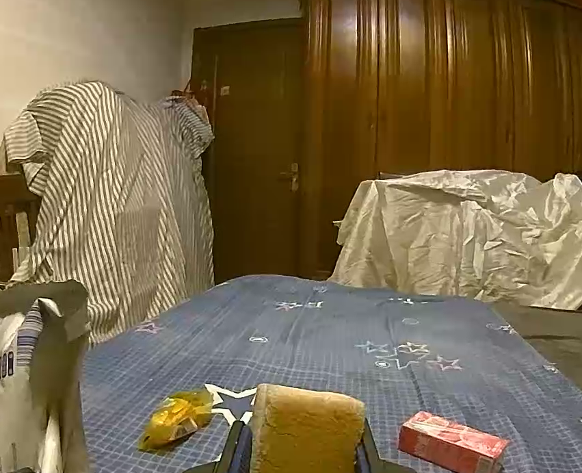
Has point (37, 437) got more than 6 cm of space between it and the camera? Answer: yes
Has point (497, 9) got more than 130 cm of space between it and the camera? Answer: yes
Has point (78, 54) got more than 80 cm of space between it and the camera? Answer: yes
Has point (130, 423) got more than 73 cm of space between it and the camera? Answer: no
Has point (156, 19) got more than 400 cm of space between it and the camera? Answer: no
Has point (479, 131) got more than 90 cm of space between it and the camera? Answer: yes
